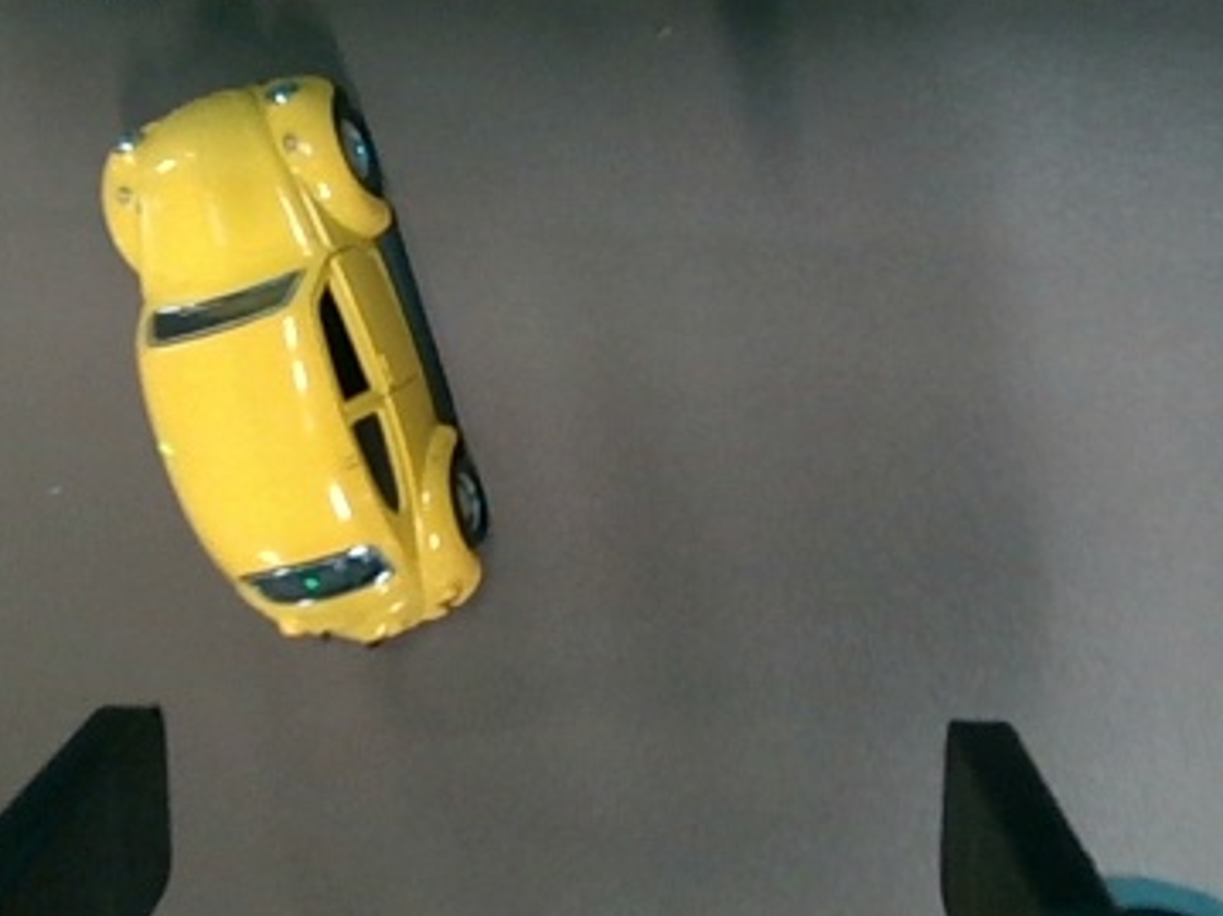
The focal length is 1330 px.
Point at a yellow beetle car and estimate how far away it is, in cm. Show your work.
Location: (325, 475)
Opposite edges: (203, 101), (377, 642)
Apparent size = sqrt((377 - 203)^2 + (642 - 101)^2) = 568 px
Real size: about 10.3 cm
Distance = focal length * real size / apparent size = 1330 * 10.3 / 568 = 24.1 cm
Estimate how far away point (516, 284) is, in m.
0.249
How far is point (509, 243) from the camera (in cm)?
24.8
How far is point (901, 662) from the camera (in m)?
0.250
